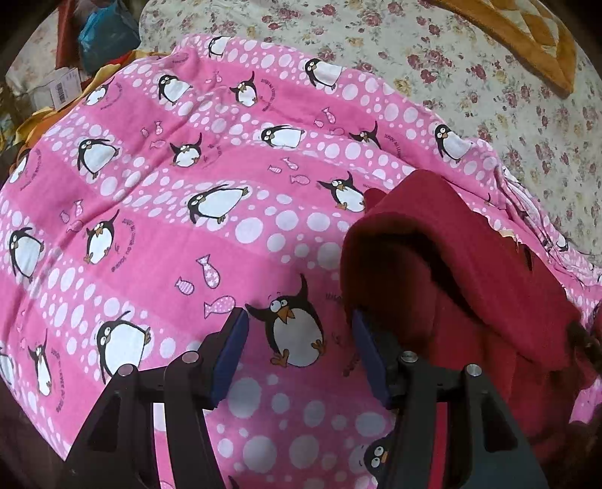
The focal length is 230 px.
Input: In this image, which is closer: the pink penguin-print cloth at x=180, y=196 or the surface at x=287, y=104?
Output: pink penguin-print cloth at x=180, y=196
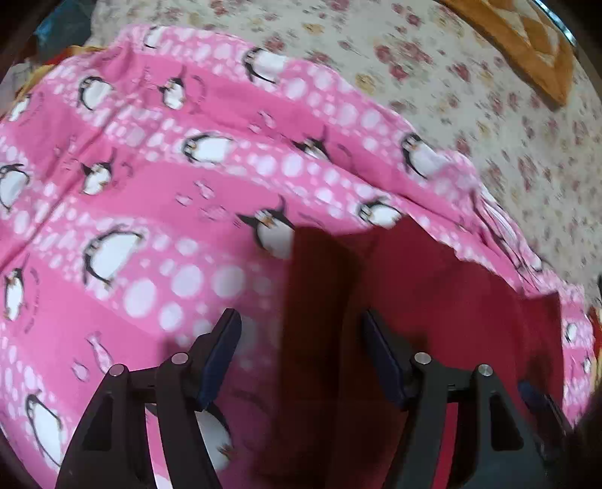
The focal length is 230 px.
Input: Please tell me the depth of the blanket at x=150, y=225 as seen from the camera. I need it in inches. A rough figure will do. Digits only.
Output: 5
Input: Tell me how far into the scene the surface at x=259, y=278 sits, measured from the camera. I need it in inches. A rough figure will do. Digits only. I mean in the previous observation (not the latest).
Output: 6
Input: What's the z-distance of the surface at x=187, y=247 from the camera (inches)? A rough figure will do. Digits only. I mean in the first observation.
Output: 6
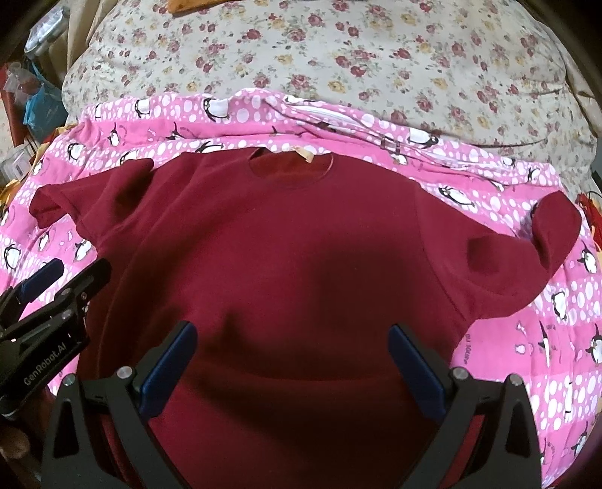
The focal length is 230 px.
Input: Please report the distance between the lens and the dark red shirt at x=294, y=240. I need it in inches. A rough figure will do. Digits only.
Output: 7
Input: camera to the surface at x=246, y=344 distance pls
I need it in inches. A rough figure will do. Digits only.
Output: 6
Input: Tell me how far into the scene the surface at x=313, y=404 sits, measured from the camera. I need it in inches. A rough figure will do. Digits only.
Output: 4
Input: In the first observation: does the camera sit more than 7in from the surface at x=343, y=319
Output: No
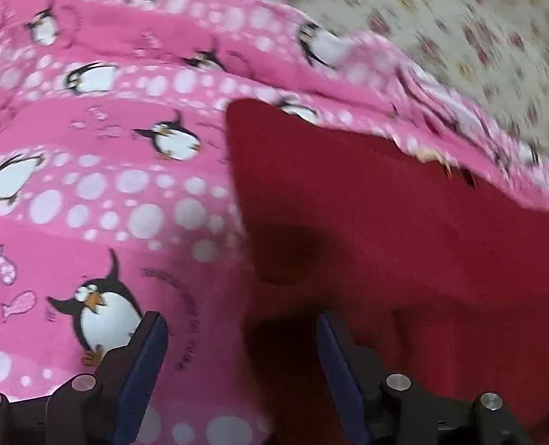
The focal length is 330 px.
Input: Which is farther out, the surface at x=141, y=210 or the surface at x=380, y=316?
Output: surface at x=141, y=210
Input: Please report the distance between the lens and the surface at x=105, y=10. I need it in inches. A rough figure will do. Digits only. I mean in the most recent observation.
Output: 10
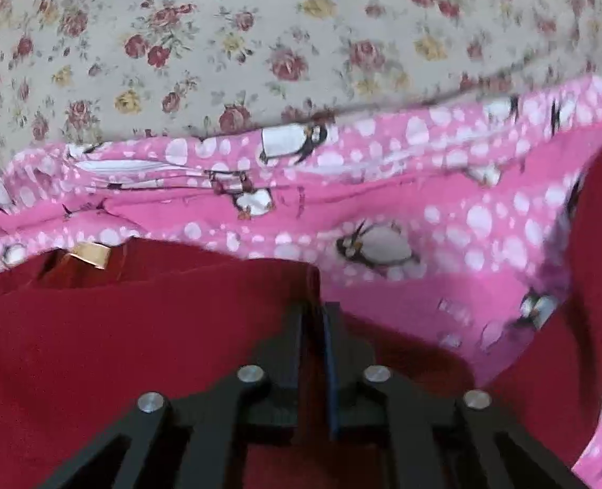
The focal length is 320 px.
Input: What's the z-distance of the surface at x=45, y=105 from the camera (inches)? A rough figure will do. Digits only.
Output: 9
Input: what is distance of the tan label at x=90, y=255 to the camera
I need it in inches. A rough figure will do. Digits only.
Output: 9
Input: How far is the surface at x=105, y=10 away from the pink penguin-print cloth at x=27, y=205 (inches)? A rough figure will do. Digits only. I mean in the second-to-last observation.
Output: 9
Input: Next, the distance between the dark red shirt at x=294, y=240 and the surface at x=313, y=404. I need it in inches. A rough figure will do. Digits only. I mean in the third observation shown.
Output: 5
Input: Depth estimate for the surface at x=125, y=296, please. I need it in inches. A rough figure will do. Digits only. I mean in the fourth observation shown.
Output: 6
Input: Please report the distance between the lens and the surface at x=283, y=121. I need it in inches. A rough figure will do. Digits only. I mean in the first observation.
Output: 11
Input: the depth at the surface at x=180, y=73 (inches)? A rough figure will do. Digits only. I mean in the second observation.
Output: 7
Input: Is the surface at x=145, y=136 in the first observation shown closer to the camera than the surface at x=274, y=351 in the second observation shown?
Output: No
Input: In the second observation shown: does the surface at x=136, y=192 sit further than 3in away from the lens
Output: Yes
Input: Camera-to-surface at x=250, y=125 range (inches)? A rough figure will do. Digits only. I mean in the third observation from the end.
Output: 12
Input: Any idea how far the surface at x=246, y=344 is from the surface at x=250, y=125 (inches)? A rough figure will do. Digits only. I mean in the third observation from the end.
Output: 12
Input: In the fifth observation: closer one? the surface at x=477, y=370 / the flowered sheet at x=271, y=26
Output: surface at x=477, y=370
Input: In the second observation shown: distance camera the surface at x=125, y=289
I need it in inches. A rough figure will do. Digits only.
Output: 4
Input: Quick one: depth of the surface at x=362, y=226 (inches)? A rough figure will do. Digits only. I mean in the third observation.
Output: 8
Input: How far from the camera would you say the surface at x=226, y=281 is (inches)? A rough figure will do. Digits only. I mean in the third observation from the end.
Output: 7
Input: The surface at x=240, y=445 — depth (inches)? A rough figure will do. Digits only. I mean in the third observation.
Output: 4
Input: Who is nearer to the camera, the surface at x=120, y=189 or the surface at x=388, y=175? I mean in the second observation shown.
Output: surface at x=120, y=189
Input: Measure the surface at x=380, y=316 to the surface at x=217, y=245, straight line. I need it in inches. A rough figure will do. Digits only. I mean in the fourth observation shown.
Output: 4
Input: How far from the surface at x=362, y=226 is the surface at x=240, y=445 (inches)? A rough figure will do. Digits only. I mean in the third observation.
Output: 8
